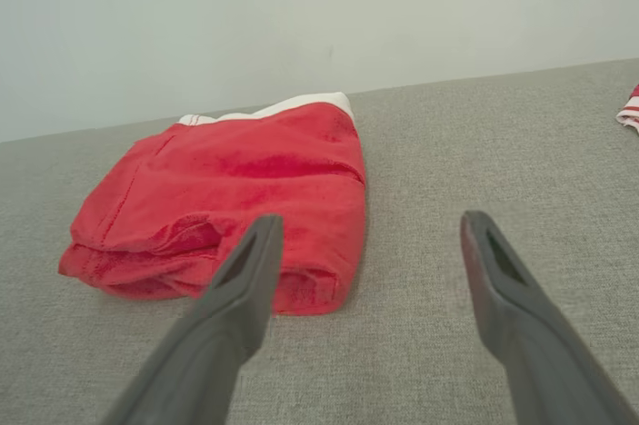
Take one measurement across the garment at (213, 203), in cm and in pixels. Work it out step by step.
Real size ≈ 16.7 cm
Opposite edges: (83, 203), (364, 203)
Size in pixels = 364 − 83 = 281 px
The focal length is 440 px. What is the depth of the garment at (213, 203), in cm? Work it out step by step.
Depth = focal length × real size ÷ size in pixels = 440 × 16.7 ÷ 281 = 26.1 cm
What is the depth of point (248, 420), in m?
0.190
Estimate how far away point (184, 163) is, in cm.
26.6
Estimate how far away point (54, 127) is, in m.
0.708
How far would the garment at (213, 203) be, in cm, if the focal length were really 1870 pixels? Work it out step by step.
Depth = focal length × real size ÷ size in pixels = 1870 × 16.7 ÷ 281 = 111.1 cm
